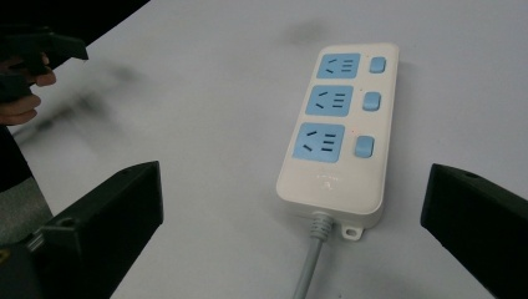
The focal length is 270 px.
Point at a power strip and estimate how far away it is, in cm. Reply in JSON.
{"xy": [330, 183], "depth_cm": 18.1}
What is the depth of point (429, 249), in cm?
16.7
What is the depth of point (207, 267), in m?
0.204
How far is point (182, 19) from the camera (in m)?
0.465
